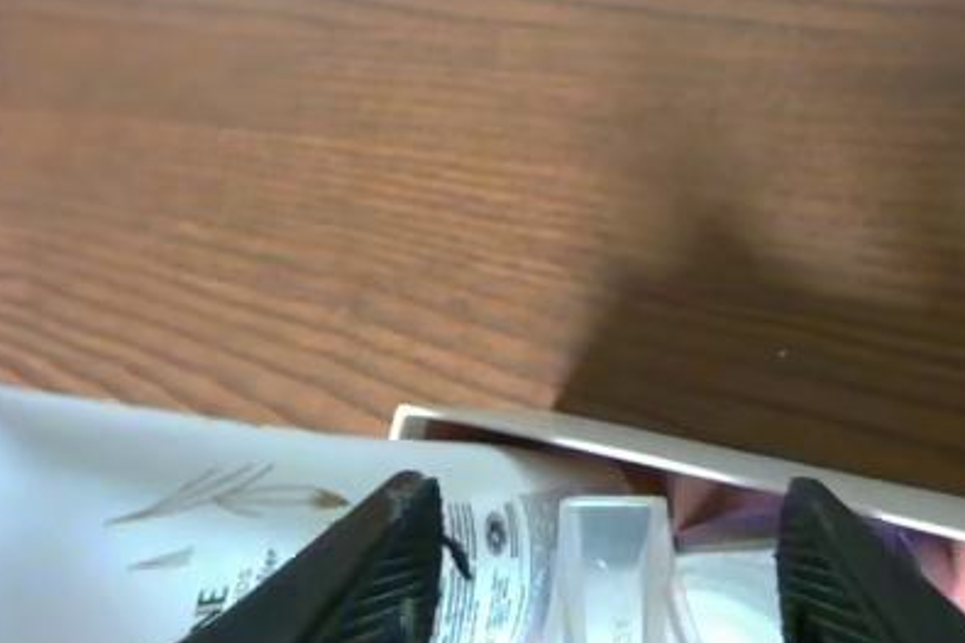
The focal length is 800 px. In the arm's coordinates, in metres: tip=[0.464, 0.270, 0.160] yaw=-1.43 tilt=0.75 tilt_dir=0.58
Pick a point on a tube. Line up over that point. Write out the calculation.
Tube: pixel (72, 524)
Spot straight below the gripper: (800, 484)
Offset right in the image ≈ -0.053 m
Offset up in the image ≈ 0.001 m
Image right, in the arm's axes = (cos(yaw), sin(yaw)) = (cos(-1.43), sin(-1.43)) = (0.140, -0.990)
Image up, in the arm's axes = (-sin(yaw), cos(yaw)) = (0.990, 0.140)
Move = offset right × image right + offset up × image up = -0.053 × (0.140, -0.990) + 0.001 × (0.990, 0.140) = (-0.006, 0.053) m
Goal = tip + move = (0.464, 0.270) + (-0.006, 0.053) = (0.458, 0.323) m
Length of the move = √((-0.006)² + 0.053²) = 0.053 m
Lined up before moving (within 0.02 m)? 0.053 ≥ 0.02, so no
